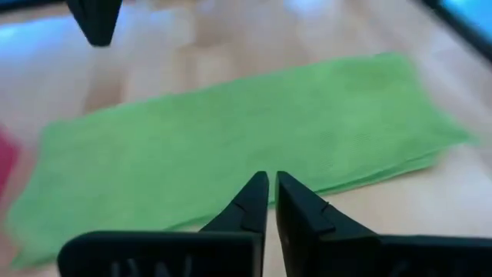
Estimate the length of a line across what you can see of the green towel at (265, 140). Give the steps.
True size ≈ 42.8 cm
Opposite edges: (19, 199), (429, 101)
Size in the image = √((429 − 19)² + (199 − 101)²) = 422 px
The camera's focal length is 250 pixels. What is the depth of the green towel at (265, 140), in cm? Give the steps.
Depth = focal length × true size ÷ size in the image = 250 × 42.8 ÷ 422 = 25.4 cm
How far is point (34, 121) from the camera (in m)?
0.291
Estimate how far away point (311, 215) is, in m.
0.066
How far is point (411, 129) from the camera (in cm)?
24.8
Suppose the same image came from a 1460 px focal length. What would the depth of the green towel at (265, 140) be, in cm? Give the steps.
Depth = focal length × true size ÷ size in the image = 1460 × 42.8 ÷ 422 = 148.1 cm
